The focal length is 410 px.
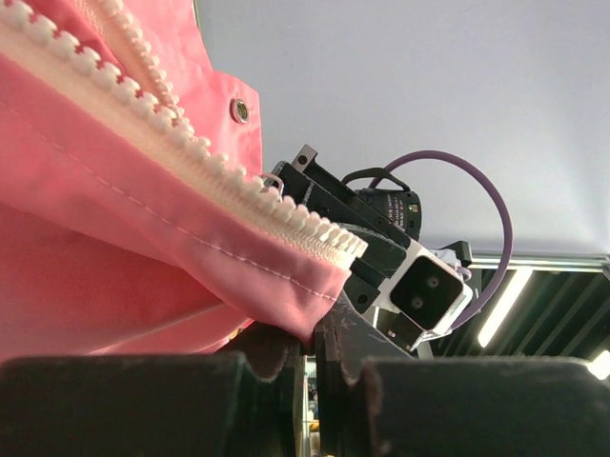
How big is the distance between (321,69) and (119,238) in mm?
608

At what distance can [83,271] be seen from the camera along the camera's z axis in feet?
0.385

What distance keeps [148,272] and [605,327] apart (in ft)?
10.372

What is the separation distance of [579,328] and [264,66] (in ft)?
9.775

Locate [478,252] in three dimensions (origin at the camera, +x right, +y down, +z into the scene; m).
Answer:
(0.426, 0.060, 0.984)

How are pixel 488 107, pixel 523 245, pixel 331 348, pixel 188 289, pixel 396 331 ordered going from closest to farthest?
pixel 331 348 < pixel 188 289 < pixel 396 331 < pixel 488 107 < pixel 523 245

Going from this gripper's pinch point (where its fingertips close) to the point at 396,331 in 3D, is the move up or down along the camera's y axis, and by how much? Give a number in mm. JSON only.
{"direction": "down", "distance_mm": 51}

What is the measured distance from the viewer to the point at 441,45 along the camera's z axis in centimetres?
63.7

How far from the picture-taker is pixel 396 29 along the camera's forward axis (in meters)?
0.620

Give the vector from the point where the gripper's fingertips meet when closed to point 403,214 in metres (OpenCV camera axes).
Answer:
(0.079, -0.032, 0.194)

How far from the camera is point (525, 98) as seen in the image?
0.706m

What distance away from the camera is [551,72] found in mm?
675

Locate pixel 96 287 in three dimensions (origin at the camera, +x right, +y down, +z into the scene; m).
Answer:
(-0.060, 0.017, 0.119)

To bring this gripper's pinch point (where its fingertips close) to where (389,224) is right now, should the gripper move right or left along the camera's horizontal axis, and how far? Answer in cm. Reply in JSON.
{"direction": "right", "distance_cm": 5.1}

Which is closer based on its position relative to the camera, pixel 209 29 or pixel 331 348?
pixel 331 348

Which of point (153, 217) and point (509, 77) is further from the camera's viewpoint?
point (509, 77)

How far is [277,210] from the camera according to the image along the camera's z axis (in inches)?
3.81

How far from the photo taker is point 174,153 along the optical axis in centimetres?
9.3

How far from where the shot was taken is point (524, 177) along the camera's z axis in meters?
0.830

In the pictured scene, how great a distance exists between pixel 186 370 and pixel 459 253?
0.510m

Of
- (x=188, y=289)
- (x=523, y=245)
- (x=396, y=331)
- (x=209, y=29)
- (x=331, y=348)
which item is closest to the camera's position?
(x=331, y=348)

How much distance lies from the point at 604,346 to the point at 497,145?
8.250ft

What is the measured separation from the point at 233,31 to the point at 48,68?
1.919 feet

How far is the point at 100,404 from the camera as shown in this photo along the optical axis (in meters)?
0.031

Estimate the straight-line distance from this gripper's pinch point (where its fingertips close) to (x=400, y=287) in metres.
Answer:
0.150

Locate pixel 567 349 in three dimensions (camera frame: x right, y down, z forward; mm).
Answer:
(1861, 861, 2794)

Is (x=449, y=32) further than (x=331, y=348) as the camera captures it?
Yes
